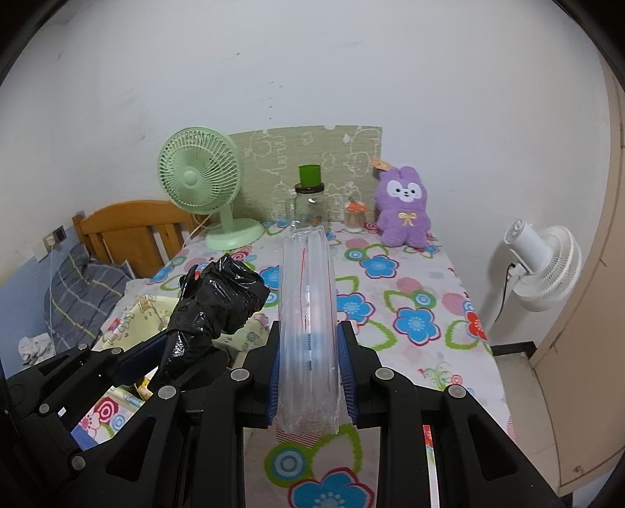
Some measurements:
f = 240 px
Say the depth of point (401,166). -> roughly 59.4 cm
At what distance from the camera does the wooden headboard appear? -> roughly 80.3 cm
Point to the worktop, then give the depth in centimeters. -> (414,281), 44.7 cm
